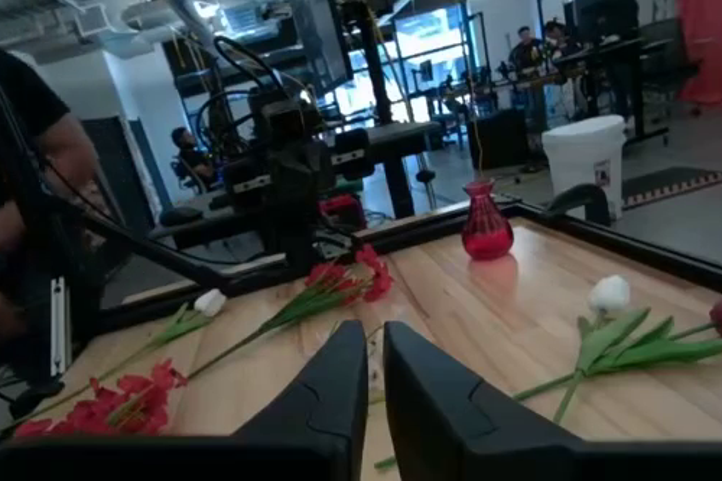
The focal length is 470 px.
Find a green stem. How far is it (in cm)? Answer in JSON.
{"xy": [685, 334], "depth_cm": 38.4}
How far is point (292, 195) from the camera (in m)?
0.56
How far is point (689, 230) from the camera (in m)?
2.45
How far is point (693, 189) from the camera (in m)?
2.96
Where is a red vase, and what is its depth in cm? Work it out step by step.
Location: (487, 230)
Endpoints: (469, 184), (494, 258)
Size in pixels = √((494 − 469)² + (258 − 184)²) = 78 px
Actual size ≈ 10.5 cm
Depth = focal length × actual size / size in pixels = 470 × 10.5 / 78 = 63.3 cm
